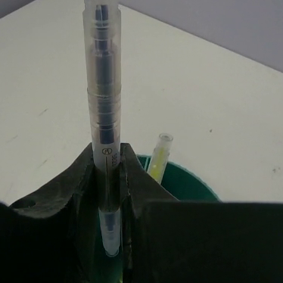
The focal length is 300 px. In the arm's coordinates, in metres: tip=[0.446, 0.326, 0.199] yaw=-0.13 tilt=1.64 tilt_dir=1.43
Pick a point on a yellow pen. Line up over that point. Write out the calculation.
Yellow pen: at (159, 156)
Going straight down, the gripper lands at: (137, 263)
Offset right in the image ≈ 0.025 m
Offset up in the image ≈ 0.010 m
Image right, in the arm's axes = (cos(yaw), sin(yaw)) = (cos(-0.13), sin(-0.13)) = (0.992, -0.130)
Image up, in the arm's axes = (-sin(yaw), cos(yaw)) = (0.130, 0.992)
Move = offset right × image right + offset up × image up = 0.025 × (0.992, -0.130) + 0.010 × (0.130, 0.992) = (0.026, 0.007) m
Target = tip + move = (0.446, 0.326) + (0.026, 0.007) = (0.472, 0.333) m
Distance to move = √(0.026² + 0.007²) = 0.027 m
Lined up already (within 0.02 m)? 0.027 ≥ 0.02, so no
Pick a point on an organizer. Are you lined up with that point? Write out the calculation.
Organizer: at (194, 187)
Going straight down, the gripper lands at: (137, 263)
Offset right in the image ≈ 0.050 m
Offset up in the image ≈ 0.025 m
Image right, in the arm's axes = (cos(yaw), sin(yaw)) = (cos(-0.13), sin(-0.13)) = (0.992, -0.130)
Image up, in the arm's axes = (-sin(yaw), cos(yaw)) = (0.130, 0.992)
Move = offset right × image right + offset up × image up = 0.050 × (0.992, -0.130) + 0.025 × (0.130, 0.992) = (0.053, 0.018) m
Target = tip + move = (0.446, 0.326) + (0.053, 0.018) = (0.499, 0.344) m
Distance to move = √(0.053² + 0.018²) = 0.056 m
Lined up (within 0.02 m)? 0.056 ≥ 0.02, so no
